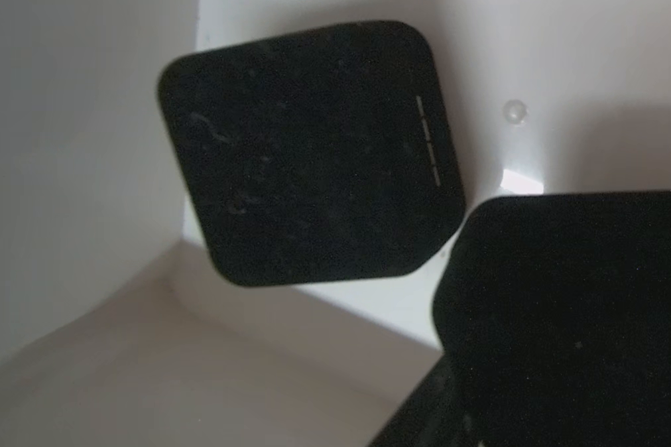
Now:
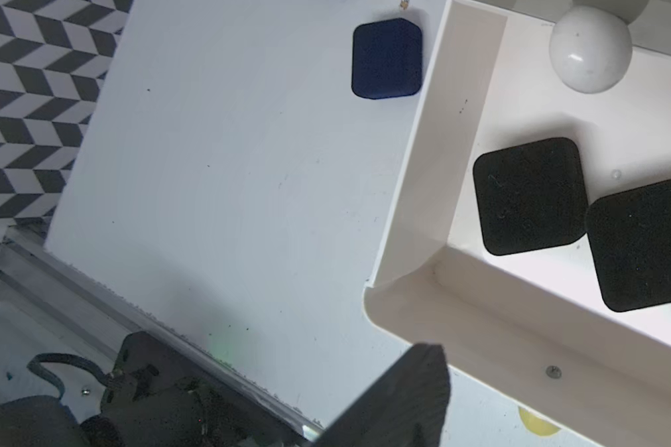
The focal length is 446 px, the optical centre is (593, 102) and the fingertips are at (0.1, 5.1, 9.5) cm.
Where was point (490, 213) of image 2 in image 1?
[214, 202]
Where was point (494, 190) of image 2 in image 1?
[212, 150]
